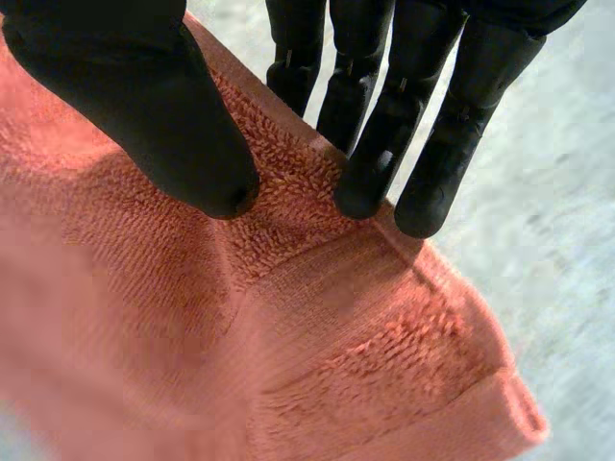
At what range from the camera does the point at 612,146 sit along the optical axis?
274mm
